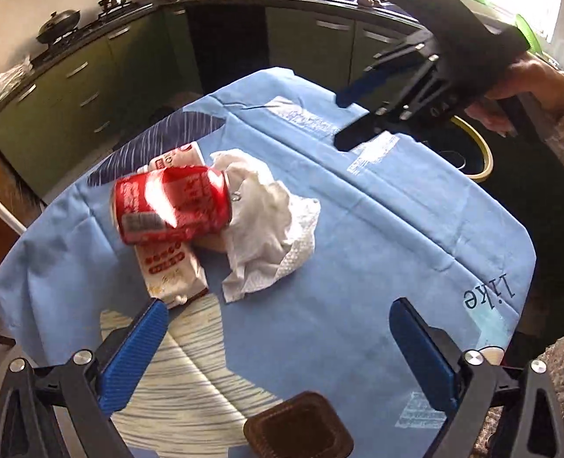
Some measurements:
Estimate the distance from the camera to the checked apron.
I can't see the checked apron here.
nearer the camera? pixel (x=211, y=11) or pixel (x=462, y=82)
Between pixel (x=211, y=11) and pixel (x=462, y=82), the one that comes first in depth is pixel (x=462, y=82).
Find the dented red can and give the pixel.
(x=173, y=206)
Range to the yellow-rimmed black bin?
The camera's distance to the yellow-rimmed black bin comes out to 491 millimeters.
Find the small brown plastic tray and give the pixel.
(x=297, y=436)
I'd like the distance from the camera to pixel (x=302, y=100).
Pixel (x=302, y=100) lies at roughly 418 millimeters from the camera.
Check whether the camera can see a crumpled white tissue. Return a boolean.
true
